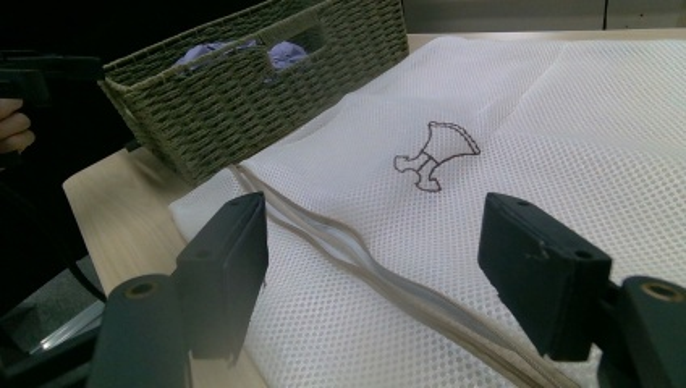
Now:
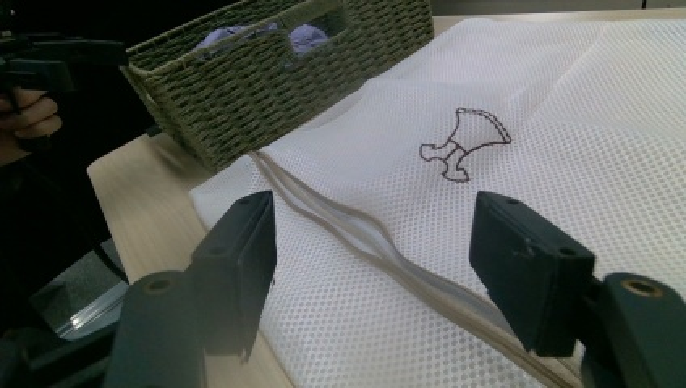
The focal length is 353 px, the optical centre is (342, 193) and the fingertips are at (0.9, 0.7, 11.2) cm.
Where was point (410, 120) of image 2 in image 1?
[385, 133]
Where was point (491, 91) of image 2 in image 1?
[461, 105]
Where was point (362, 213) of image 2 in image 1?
[338, 222]
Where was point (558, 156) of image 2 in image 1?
[523, 166]
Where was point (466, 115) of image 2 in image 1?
[438, 128]
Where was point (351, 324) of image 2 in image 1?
[330, 331]
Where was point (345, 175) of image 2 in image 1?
[322, 186]
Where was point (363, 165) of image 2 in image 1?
[340, 177]
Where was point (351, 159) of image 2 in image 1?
[329, 171]
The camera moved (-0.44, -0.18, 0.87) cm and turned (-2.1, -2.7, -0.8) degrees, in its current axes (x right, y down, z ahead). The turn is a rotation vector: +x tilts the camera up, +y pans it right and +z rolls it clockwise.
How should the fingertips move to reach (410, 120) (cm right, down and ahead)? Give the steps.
Same point in image 1: (385, 133)
Lens distortion: small
Without the rotation = (385, 133) rotated by (2.1, 2.7, 0.8) degrees = (403, 120)
Parallax in x = 403 - 410 = -7 px, too small to triangulate
Depth by eye ~ 32.0 cm
Right of the camera = (x - centre x) * depth / focal length = (410 - 342) * 32.0 / 353 = 6.2 cm
Down from the camera = (y - centre y) * depth / focal length = (120 - 193) * 32.0 / 353 = -6.6 cm
Offset = (right, down, depth) - fingertips = (6.2, -6.6, 32.0) - (0.9, 0.7, 11.2) = (5.3, -7.3, 20.8) cm
Between the fingers? no
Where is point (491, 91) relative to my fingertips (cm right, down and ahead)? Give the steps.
Same point in image 1: (461, 105)
Lens distortion: small
Without the rotation = (461, 105) rotated by (2.1, 2.7, 0.8) degrees = (482, 91)
Parallax in x = 482 - 491 = -9 px, too small to triangulate
Depth by eye ~ 32.5 cm
Right of the camera = (x - centre x) * depth / focal length = (491 - 342) * 32.5 / 353 = 13.7 cm
Down from the camera = (y - centre y) * depth / focal length = (91 - 193) * 32.5 / 353 = -9.4 cm
Offset = (right, down, depth) - fingertips = (13.7, -9.4, 32.5) - (0.9, 0.7, 11.2) = (12.8, -10.1, 21.3) cm
Between the fingers? no
